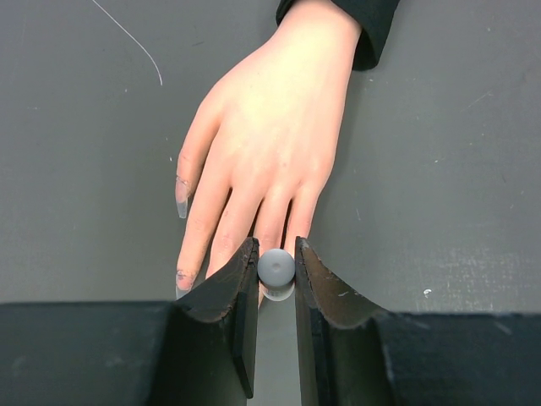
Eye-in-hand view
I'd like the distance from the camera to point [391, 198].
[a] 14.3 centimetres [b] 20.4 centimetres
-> b
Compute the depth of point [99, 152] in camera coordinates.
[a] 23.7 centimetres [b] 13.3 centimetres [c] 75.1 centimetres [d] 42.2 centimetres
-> a
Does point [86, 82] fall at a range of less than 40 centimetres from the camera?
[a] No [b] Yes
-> b
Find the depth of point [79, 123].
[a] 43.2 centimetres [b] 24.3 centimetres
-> b
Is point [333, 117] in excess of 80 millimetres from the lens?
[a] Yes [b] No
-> a
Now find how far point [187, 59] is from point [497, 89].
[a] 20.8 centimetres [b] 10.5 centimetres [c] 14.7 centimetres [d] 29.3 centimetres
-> a
